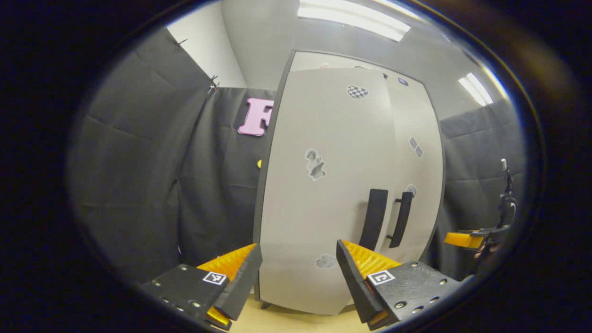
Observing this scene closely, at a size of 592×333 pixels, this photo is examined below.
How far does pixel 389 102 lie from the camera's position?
0.33m

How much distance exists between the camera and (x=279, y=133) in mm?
340

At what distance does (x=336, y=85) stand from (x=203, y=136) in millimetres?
862

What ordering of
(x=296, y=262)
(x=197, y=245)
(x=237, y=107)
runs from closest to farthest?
(x=296, y=262)
(x=197, y=245)
(x=237, y=107)

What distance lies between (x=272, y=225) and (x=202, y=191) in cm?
67.8

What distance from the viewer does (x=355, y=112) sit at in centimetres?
33.0

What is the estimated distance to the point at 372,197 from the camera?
253 millimetres

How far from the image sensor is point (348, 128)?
1.064 ft

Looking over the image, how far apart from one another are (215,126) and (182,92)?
39.4 centimetres

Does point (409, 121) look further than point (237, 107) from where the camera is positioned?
No

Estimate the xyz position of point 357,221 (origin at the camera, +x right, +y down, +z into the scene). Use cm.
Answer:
(13.4, 13.4, 28.6)

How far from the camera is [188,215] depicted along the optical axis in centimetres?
69.2

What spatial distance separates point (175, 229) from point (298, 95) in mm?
994

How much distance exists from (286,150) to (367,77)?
1.205 ft

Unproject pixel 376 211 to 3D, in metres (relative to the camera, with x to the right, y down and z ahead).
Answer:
(0.152, 0.096, 0.244)

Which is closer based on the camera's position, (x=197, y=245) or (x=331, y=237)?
(x=331, y=237)

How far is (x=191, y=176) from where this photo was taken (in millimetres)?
754

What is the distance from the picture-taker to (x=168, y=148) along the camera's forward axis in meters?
0.63

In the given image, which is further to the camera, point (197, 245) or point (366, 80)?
point (197, 245)

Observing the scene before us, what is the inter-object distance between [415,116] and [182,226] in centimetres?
125.6

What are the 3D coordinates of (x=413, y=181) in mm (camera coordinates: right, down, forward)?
(296, 42, 291)

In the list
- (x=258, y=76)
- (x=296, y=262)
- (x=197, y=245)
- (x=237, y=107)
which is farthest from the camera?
(x=258, y=76)

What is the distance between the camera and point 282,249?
29.4 cm
